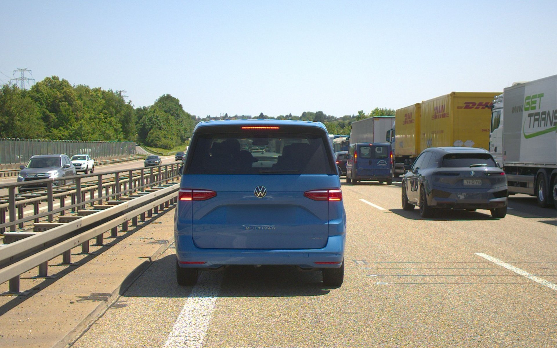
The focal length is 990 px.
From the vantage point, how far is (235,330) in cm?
867

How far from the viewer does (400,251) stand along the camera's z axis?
15613 mm

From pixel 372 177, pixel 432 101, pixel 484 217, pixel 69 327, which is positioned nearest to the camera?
pixel 69 327

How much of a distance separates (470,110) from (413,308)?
108 ft

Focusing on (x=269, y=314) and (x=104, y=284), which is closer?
(x=269, y=314)

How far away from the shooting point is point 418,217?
23986mm

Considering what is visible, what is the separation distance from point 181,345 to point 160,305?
1.99 metres

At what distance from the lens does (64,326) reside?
8.37m

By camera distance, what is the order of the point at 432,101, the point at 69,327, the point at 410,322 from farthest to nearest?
the point at 432,101 → the point at 410,322 → the point at 69,327

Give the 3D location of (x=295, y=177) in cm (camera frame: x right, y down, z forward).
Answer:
(20, 7, 1033)

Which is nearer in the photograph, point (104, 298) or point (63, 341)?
point (63, 341)

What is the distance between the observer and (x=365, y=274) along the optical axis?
12650 millimetres

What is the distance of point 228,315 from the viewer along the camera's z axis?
30.7 ft

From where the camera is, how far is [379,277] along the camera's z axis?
1237 cm

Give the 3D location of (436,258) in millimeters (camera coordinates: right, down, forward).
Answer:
(2343, 1283, 14535)

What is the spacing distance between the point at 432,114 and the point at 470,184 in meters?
26.3

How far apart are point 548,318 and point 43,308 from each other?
4.68m

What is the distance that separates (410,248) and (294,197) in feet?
20.3

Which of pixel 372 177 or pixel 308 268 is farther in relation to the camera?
pixel 372 177

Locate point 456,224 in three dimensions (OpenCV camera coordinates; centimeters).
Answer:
(397, 117, 2194)

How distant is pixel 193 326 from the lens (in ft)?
28.6

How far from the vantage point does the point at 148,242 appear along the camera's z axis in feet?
52.8

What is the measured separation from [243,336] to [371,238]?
32.2ft
